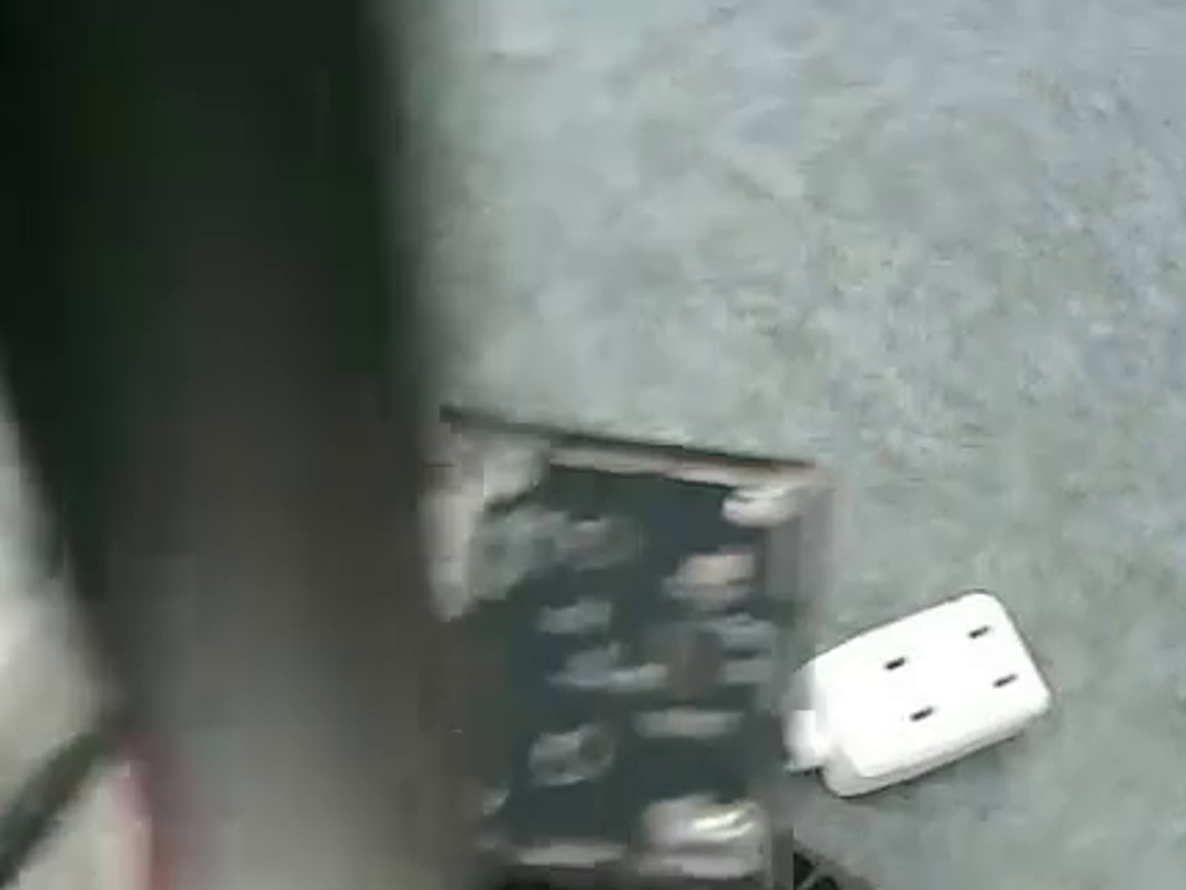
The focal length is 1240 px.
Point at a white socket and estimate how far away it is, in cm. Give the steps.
Location: (921, 686)
Endpoints: (878, 629), (937, 766)
Size in the image = √((937 − 878)² + (766 − 629)²) = 149 px
True size ≈ 3.3 cm
Distance from the camera = focal length × true size / size in the image = 1240 × 3.3 / 149 = 27.5 cm
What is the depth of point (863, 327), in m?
0.316
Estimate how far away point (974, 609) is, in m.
0.273
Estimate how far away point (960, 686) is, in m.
0.264
